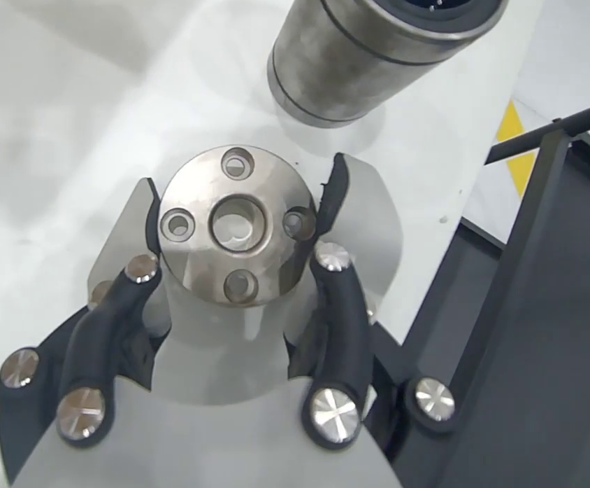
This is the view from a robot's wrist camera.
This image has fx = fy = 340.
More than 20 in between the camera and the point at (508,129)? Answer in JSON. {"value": true}
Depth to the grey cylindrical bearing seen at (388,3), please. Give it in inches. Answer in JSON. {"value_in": 3.1}
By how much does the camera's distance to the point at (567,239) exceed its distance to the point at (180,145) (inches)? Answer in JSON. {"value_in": 13.5}
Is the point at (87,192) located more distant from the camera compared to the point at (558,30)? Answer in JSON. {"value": false}
